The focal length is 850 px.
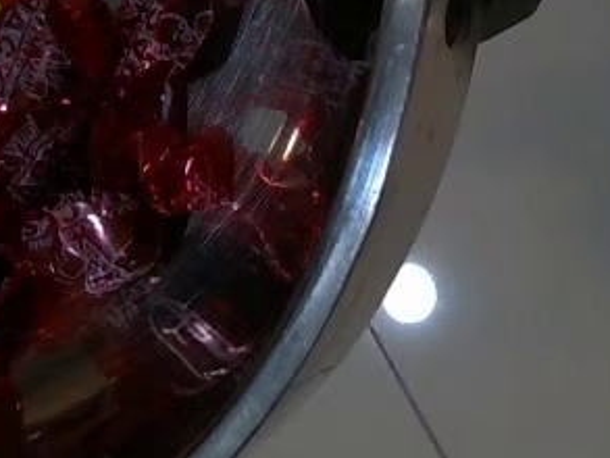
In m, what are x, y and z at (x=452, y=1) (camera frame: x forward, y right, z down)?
(0.074, 0.013, -0.020)

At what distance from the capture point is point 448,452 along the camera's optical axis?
27.59 inches

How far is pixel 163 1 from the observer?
0.413 ft

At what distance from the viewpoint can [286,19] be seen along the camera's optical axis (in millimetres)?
119

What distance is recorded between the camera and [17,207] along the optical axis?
0.14 m

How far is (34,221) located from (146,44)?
34mm

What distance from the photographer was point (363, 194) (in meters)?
0.07

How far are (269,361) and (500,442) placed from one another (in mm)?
646

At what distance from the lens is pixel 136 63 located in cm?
12.8

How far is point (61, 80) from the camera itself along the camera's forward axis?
13.1 centimetres

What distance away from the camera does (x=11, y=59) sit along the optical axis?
0.438 feet

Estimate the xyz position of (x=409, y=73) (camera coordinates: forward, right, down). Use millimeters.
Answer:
(70, 9, -13)

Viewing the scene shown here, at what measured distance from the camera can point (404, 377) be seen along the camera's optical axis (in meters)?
0.70

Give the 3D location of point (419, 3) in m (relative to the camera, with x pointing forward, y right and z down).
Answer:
(0.070, 0.010, -0.019)
